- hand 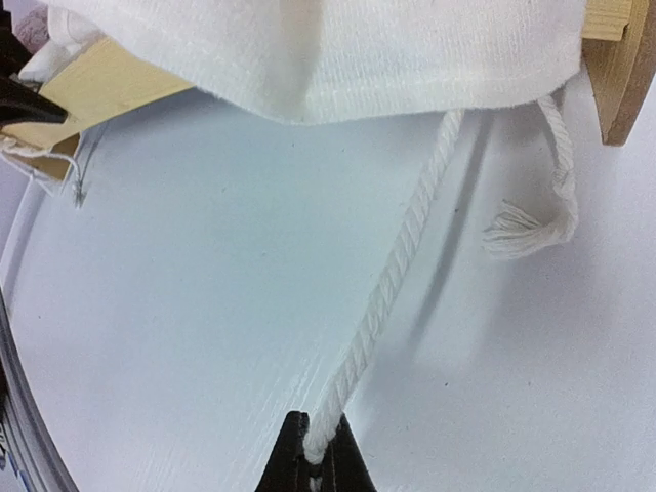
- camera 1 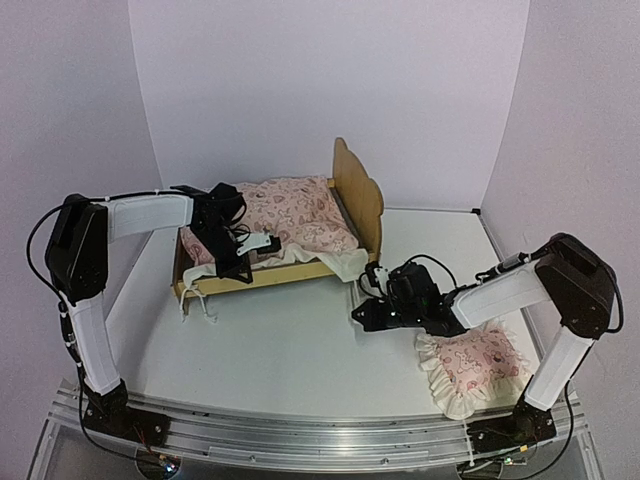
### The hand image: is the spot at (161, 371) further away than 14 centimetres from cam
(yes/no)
yes

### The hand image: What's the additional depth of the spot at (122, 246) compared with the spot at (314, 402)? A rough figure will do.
10 centimetres

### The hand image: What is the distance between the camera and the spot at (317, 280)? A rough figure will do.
16 centimetres

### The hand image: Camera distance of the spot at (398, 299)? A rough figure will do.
14 centimetres

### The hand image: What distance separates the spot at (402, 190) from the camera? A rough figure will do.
15 centimetres

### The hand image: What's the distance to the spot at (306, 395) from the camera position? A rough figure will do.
14 centimetres

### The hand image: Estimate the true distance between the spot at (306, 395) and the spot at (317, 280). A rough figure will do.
5 centimetres

